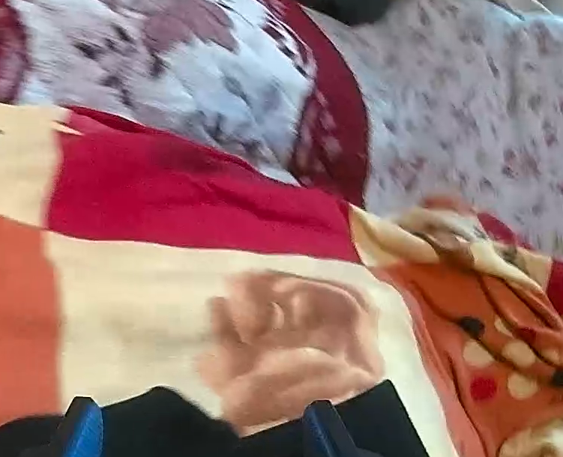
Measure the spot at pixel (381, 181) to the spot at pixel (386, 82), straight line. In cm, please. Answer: Roughly 22 centimeters.
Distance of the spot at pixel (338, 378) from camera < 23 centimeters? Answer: no
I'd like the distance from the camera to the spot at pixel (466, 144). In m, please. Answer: About 0.64 meters from the camera.
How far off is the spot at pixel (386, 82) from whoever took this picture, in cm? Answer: Depth: 76 centimeters.
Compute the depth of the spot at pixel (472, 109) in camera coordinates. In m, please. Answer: I'd say 0.66 meters.
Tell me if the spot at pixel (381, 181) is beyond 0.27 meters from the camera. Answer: yes
